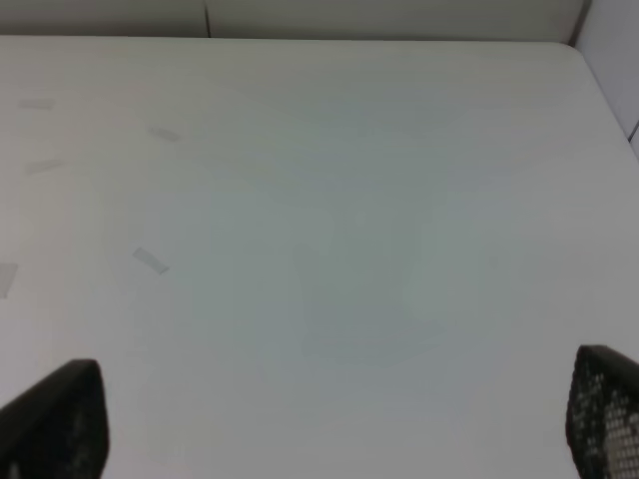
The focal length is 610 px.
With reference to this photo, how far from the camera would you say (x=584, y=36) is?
2.340 feet

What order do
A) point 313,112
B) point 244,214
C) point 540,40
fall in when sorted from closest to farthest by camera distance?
point 244,214 < point 313,112 < point 540,40

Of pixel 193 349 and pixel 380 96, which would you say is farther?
pixel 380 96

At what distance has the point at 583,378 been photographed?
0.372ft

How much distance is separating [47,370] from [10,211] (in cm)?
16.1

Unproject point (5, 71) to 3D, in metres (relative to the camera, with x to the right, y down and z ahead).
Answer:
(-0.326, -0.174, 0.633)

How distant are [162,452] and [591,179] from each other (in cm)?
44.0

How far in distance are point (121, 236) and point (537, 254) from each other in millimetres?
340

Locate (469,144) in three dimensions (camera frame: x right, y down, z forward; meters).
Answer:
(0.144, -0.094, 0.595)

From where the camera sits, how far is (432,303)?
465 millimetres

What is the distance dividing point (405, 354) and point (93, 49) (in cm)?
48.3

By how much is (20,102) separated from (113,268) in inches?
9.55

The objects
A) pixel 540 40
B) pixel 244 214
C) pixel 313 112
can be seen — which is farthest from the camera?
pixel 540 40

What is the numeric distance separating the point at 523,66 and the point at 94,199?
1.577 ft

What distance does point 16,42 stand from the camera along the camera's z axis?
0.671 meters

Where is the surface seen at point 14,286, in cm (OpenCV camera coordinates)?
(-22.8, 3.5, 45.6)

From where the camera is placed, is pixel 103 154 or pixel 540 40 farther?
pixel 540 40

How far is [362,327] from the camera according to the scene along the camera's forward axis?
0.448 meters

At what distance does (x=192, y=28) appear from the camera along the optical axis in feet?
2.371

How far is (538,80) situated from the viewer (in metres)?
0.673

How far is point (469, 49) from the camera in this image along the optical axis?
708mm

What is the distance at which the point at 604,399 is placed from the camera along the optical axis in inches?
4.17

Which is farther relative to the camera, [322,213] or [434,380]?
[322,213]
